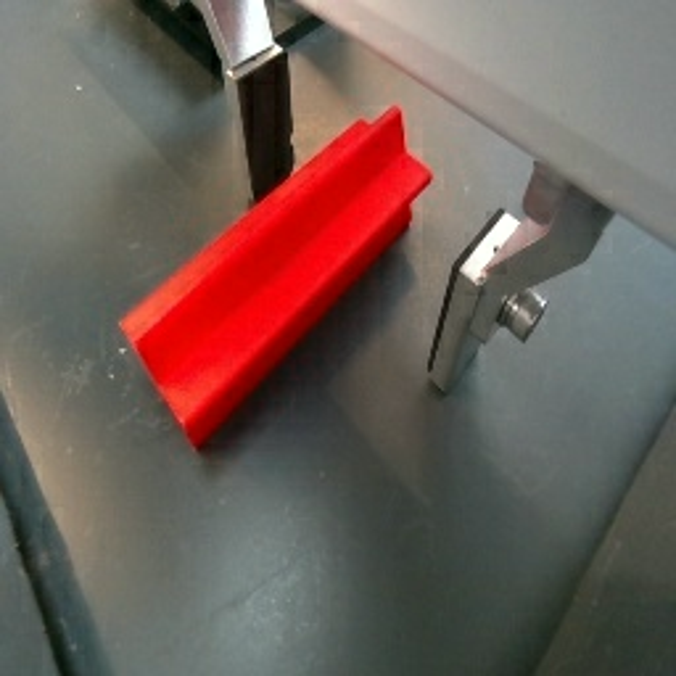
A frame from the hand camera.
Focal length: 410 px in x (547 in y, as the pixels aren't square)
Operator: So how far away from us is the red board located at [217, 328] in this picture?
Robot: 11.4 cm
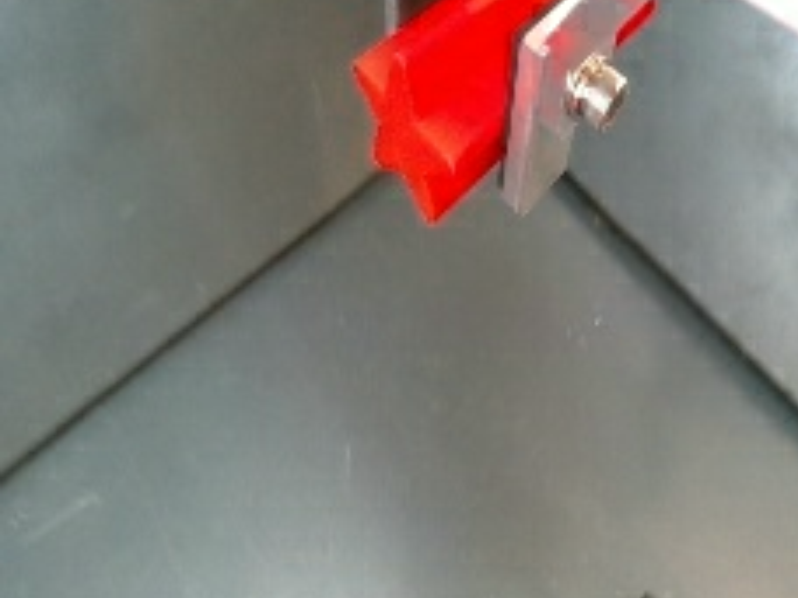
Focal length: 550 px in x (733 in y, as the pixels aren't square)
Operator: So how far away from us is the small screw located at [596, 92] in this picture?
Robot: 11.1 cm
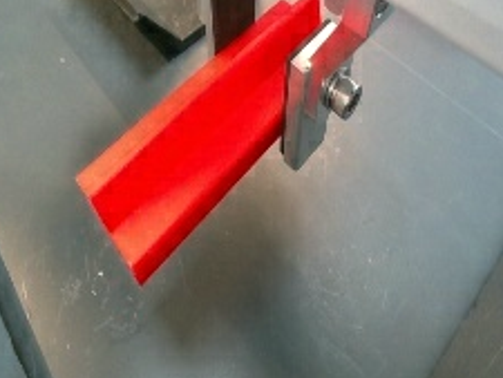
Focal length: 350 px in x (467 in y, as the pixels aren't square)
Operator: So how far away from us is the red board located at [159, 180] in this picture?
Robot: 12.7 cm
